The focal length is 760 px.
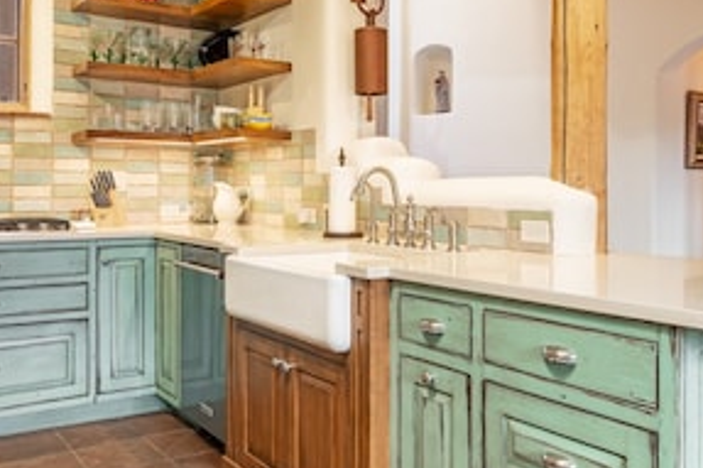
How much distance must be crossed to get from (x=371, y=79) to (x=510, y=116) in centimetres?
140

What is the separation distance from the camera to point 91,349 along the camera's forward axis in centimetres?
340

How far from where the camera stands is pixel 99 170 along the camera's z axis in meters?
3.96

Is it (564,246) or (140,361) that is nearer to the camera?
(564,246)

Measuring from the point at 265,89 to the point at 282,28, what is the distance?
12.9 inches

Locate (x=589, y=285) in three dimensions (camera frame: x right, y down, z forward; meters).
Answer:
(0.51, 0.11, 1.63)

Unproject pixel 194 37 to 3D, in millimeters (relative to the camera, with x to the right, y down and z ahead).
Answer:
(-886, -1113, 4209)

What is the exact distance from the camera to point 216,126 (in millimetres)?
3884

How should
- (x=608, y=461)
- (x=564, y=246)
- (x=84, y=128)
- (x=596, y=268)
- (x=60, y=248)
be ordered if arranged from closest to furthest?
(x=608, y=461) < (x=596, y=268) < (x=564, y=246) < (x=60, y=248) < (x=84, y=128)

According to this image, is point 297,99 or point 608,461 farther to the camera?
point 297,99

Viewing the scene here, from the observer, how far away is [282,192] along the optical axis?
3741mm

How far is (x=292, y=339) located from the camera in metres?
2.30

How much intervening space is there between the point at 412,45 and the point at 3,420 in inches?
132

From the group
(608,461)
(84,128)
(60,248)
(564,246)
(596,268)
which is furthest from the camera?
(84,128)

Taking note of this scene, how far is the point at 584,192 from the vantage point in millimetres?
2451

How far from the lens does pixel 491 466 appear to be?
1.74 metres

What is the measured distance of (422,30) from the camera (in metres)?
5.02

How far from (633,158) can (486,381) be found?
330 cm

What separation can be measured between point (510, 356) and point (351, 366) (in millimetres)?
524

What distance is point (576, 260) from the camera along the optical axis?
224 centimetres

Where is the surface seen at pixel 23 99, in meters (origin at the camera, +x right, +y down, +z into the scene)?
(-1.67, -0.69, 3.80)

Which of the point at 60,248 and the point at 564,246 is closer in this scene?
the point at 564,246

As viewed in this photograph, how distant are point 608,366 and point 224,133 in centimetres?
262
